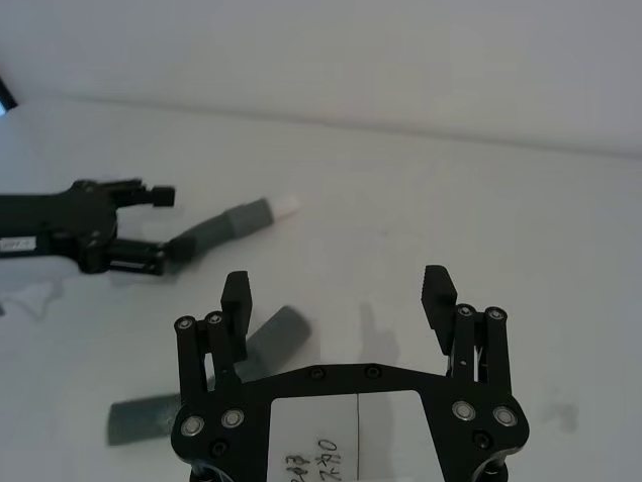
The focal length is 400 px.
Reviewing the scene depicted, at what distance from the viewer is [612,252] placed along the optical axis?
36.3 centimetres

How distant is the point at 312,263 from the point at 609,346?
24.4cm

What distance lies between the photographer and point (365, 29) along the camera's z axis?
0.453 metres

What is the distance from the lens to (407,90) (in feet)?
1.622

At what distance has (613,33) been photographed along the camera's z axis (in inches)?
15.72

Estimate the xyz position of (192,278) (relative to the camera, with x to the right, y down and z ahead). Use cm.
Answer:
(-11.3, 3.3, 35.0)

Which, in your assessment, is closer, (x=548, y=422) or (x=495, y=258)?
(x=548, y=422)

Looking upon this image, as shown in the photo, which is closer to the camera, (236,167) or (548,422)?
(548,422)

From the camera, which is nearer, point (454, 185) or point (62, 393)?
point (62, 393)

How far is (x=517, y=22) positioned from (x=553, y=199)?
19.0 centimetres

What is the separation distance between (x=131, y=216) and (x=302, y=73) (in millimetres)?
275

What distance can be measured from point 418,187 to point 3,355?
15.60 inches

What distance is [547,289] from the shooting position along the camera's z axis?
33.9 centimetres

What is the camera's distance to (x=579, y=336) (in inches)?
12.07

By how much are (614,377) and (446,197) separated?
21.4 cm

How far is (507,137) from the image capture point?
50.7cm

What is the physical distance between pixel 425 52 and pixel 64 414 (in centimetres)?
48.5

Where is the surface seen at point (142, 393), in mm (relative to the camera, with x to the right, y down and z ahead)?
(-124, 106, 275)

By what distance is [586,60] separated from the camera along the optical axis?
16.63 inches

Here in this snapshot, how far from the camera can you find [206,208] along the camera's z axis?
0.433 metres

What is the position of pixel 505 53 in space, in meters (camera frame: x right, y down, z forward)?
(0.204, -0.209, 0.436)
